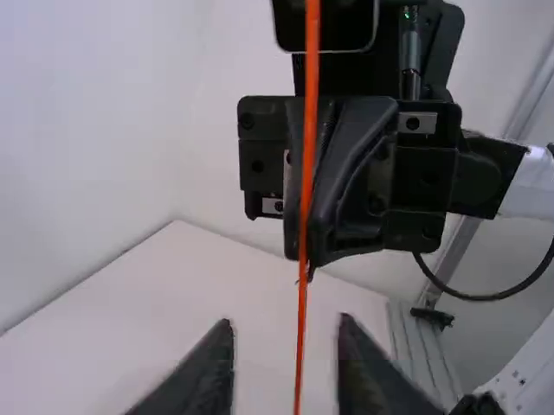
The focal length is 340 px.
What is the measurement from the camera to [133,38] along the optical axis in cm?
63.5

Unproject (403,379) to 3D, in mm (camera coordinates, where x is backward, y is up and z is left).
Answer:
(-60, -30, -21)

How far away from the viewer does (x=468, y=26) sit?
2.466 ft

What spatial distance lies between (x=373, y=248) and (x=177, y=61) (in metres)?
0.816

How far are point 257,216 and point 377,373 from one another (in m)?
0.122

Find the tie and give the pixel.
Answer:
(309, 130)

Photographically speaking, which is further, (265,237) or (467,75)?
(265,237)

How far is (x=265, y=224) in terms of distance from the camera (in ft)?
3.306

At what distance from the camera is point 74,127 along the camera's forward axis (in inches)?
22.21

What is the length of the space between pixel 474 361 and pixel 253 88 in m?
1.033

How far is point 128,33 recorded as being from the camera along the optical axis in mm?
617

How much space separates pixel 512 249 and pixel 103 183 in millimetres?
1004

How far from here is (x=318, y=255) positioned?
9.1cm

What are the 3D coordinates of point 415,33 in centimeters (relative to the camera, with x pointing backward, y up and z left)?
(-19.9, 10.5, -7.8)

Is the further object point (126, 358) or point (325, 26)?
point (126, 358)

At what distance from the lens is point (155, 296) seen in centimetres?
70.9

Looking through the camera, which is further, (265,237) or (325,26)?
(265,237)

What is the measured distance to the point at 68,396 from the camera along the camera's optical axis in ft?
1.548
